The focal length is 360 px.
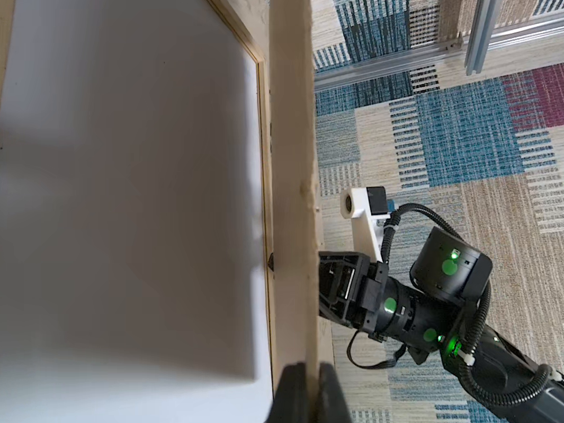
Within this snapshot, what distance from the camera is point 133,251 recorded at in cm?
24.8

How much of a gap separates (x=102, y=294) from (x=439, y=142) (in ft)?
2.403

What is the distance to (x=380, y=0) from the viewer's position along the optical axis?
644mm

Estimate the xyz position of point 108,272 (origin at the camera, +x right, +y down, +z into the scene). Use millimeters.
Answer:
(-103, 33, 228)

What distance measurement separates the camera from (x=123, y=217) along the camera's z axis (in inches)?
9.57

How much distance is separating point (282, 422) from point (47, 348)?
0.162 meters

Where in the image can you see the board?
(291, 120)

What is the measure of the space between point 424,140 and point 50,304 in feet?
2.477

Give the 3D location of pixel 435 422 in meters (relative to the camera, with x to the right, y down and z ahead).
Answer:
(0.295, 0.373, 0.685)

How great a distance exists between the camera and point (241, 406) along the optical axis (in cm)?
35.4

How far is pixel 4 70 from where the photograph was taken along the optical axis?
0.595ft

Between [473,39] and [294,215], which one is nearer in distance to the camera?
[294,215]

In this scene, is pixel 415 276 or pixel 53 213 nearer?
pixel 53 213

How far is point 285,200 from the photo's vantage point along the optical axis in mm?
104

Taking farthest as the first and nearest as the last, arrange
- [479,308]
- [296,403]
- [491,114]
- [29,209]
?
[491,114]
[479,308]
[29,209]
[296,403]

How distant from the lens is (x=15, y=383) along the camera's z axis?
17.5 cm

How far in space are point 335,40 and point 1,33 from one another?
26.69 inches

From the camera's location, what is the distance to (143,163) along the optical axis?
26.6cm
